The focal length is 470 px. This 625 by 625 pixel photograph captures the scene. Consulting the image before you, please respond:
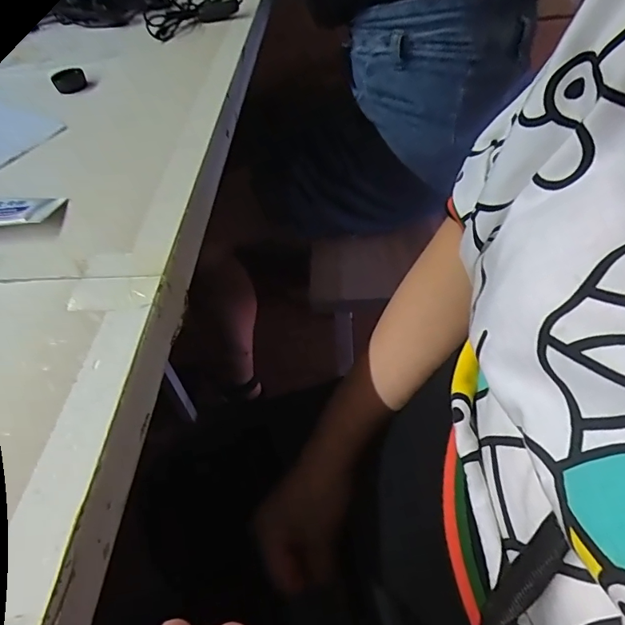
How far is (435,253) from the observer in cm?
36.9

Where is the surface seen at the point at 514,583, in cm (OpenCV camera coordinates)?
(7.4, 9.9, 17.3)

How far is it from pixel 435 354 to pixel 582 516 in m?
0.201

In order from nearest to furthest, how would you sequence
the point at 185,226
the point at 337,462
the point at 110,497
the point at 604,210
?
the point at 604,210 → the point at 110,497 → the point at 185,226 → the point at 337,462

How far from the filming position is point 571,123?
21.3 cm

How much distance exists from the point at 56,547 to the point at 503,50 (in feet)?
2.188

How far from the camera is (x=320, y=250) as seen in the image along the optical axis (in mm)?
730

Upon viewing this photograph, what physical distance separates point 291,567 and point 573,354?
245mm

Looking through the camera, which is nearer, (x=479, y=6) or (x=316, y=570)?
(x=316, y=570)

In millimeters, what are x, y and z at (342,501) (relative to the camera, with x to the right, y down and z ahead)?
(21, 130, 326)

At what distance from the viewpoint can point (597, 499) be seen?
0.488 feet

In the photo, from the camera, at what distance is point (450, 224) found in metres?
0.367

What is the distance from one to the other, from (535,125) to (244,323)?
0.715 metres

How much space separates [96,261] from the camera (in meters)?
0.271

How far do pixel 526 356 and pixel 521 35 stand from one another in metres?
0.572

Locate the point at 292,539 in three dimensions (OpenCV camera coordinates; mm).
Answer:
(-14, 155, 325)

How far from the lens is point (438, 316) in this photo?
1.167 ft

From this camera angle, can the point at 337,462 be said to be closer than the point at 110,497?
No

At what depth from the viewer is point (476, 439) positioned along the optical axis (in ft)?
0.756

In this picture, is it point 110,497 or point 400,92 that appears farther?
point 400,92

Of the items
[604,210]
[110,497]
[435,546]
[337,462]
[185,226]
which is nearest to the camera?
[604,210]

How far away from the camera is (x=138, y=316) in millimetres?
244

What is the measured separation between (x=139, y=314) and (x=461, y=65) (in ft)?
1.668
